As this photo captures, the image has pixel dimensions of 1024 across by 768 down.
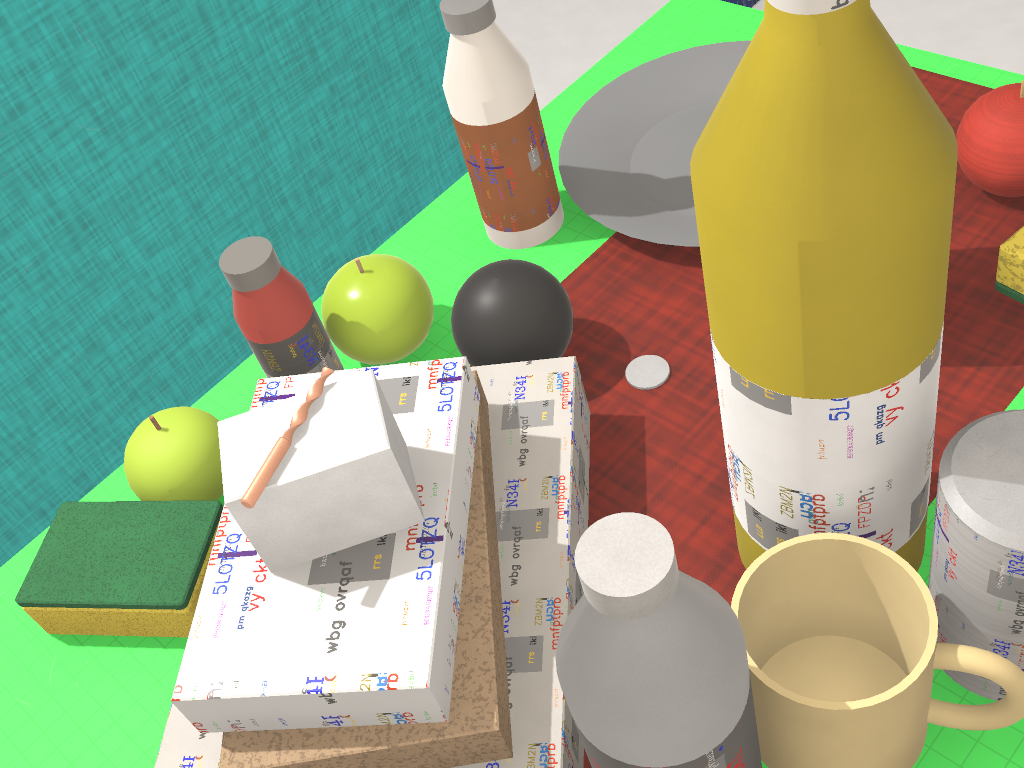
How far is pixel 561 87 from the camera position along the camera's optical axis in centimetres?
238.6

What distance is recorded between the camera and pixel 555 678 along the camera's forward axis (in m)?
0.486

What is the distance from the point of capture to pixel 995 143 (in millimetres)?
649

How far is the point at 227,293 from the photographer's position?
3.577ft

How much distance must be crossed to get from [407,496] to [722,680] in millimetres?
158

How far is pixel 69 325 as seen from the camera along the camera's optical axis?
97.9cm

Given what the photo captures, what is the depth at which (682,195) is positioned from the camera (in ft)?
2.447

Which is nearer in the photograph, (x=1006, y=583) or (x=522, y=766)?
(x=1006, y=583)

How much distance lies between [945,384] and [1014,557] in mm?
213

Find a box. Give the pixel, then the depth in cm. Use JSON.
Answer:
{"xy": [320, 473], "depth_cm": 44.7}

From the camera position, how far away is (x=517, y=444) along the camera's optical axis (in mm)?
577

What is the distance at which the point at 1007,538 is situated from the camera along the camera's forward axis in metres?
0.406

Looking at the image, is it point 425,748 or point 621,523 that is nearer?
point 621,523

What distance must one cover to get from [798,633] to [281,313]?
316 millimetres

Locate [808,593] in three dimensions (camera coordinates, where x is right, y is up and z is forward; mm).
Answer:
(128, -90, 495)

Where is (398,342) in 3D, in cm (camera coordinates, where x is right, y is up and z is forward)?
(-6.7, 2.4, 67.3)

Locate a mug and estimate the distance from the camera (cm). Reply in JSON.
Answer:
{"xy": [850, 650], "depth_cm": 51.4}

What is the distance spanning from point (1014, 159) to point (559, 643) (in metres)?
0.427
